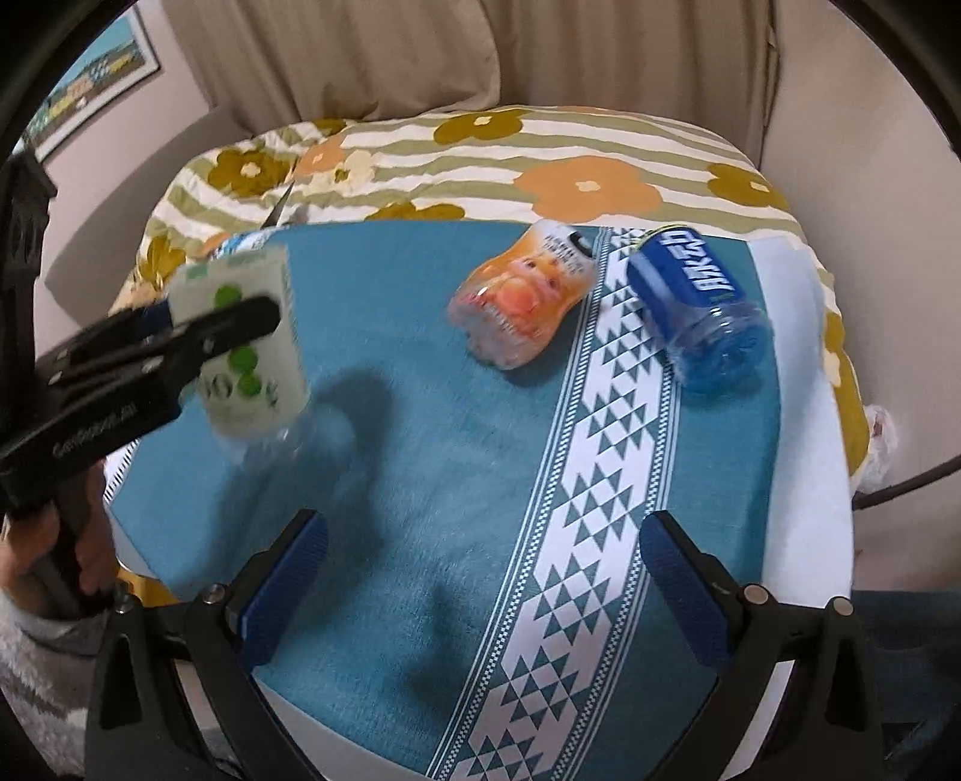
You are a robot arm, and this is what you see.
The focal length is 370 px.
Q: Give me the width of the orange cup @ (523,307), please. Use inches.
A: 2.1 inches.
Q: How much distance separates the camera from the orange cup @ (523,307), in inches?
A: 7.1 inches.
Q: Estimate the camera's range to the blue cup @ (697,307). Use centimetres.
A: 15.9 centimetres.
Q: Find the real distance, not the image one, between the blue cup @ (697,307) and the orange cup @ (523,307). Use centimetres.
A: 9.1 centimetres.
